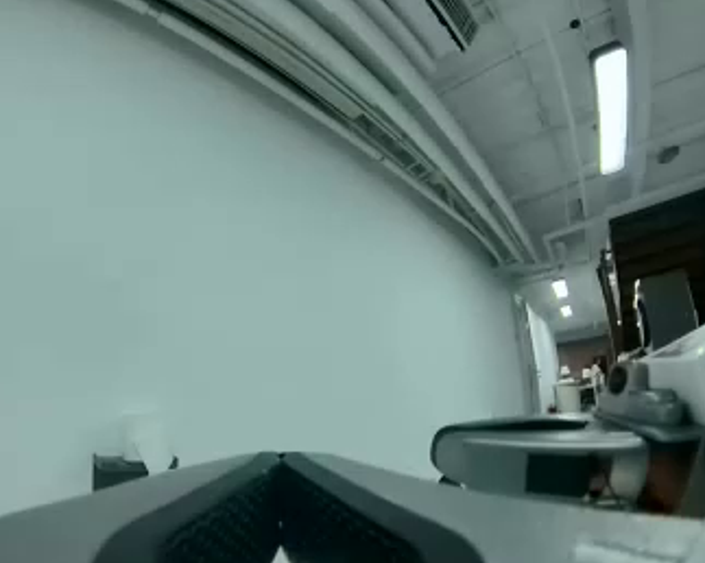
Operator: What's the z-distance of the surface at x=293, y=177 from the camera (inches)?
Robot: Depth: 53.2 inches.
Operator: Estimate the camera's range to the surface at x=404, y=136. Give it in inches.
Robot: The depth is 74.7 inches.
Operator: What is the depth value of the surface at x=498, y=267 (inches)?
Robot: About 146.7 inches.
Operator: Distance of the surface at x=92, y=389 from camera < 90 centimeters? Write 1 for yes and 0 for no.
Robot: 1
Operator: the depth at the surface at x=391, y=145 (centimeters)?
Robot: Maybe 204.2 centimeters.
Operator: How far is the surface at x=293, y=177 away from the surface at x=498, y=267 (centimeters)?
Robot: It's about 304.1 centimeters.
